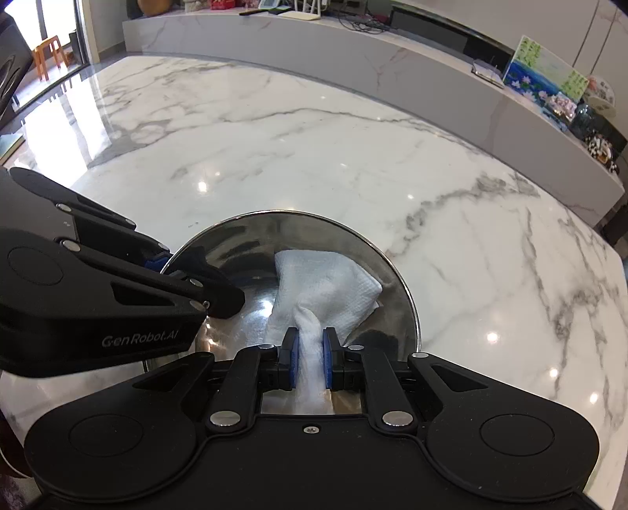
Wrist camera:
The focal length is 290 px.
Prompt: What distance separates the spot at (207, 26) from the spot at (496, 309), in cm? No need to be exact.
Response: 189

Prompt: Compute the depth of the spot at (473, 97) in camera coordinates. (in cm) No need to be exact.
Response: 96

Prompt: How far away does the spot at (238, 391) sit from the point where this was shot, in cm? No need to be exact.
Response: 7

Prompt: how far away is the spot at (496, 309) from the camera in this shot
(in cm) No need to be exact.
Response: 22

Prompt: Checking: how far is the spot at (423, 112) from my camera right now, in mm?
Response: 1132

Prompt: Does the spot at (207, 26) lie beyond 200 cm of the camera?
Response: No

